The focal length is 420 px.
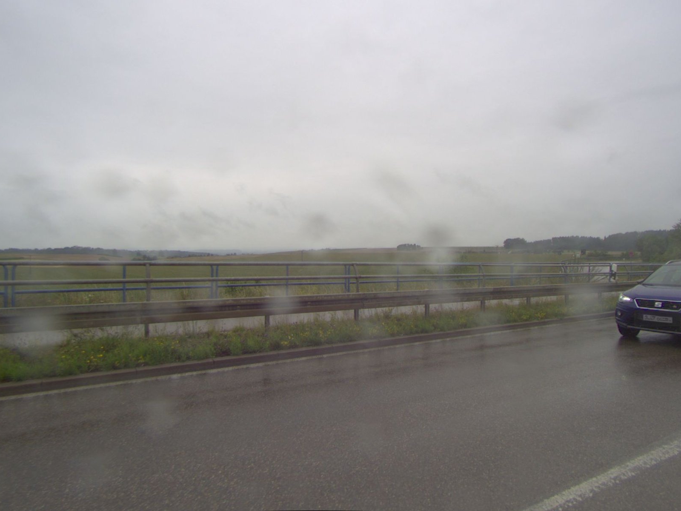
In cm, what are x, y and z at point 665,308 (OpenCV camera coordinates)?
(619, 97, 835)

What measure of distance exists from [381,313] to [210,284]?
13.9ft

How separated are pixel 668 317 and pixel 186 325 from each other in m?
8.93

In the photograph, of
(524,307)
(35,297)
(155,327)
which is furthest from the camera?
(524,307)

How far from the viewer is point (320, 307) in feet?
24.9

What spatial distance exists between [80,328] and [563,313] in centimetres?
1089

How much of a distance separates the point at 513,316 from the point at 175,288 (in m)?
8.18

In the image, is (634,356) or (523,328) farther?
(523,328)

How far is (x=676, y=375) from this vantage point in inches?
318

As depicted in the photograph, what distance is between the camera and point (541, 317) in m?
10.5

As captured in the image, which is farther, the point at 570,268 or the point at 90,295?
the point at 570,268

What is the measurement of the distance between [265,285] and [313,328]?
14.1 feet

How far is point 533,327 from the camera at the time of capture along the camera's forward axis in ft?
33.7

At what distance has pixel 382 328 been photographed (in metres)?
7.94

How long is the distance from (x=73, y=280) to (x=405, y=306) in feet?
21.3

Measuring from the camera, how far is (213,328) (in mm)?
7156

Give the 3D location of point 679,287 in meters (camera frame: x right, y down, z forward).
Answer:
(6.33, 0.58, 8.20)

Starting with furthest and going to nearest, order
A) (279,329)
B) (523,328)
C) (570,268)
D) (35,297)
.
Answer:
(570,268), (523,328), (35,297), (279,329)

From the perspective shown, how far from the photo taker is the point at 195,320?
6770mm

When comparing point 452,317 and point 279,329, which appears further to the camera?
point 452,317

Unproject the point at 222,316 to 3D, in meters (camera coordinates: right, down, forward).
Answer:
(-1.88, 0.93, 6.61)

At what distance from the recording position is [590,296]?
13.7m

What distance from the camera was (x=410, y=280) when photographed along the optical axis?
15.3 meters
